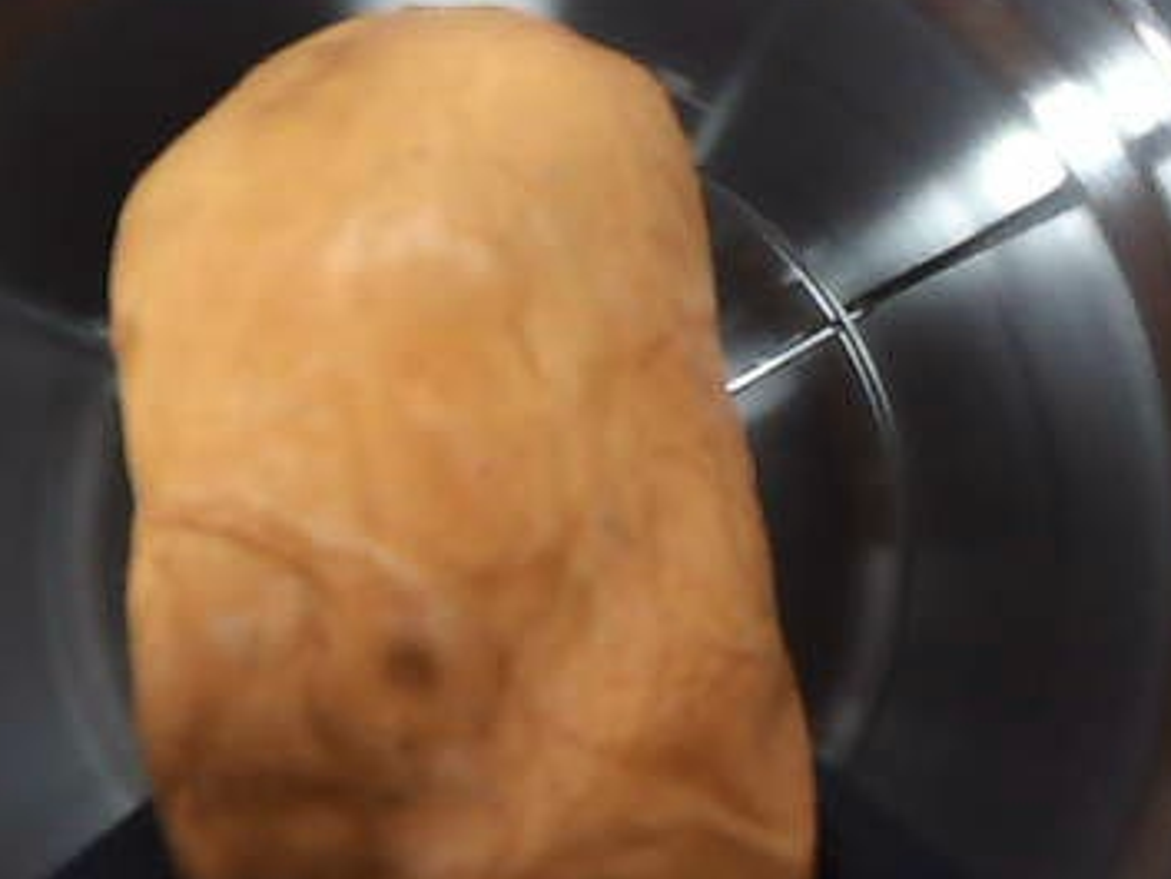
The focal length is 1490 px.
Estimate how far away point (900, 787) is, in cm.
17.3
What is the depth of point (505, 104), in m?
0.11
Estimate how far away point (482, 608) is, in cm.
9.6
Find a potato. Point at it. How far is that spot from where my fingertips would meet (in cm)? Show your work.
Where the fingertips would meet: at (509, 811), depth ≈ 12.3 cm
Potato: at (452, 588), depth ≈ 9.6 cm
Ahead = object depth - fingertip depth = 9.6 - 12.3 = -2.7 cm
Right of the fingertips ≈ -0.4 cm
Down from the fingertips ≈ -2.1 cm
Distance = sqrt(ahead^2 + right^2 + down^2) = sqrt((-2.7)^2 + (-0.4)^2 + (-2.1)^2) = 3.4 cm
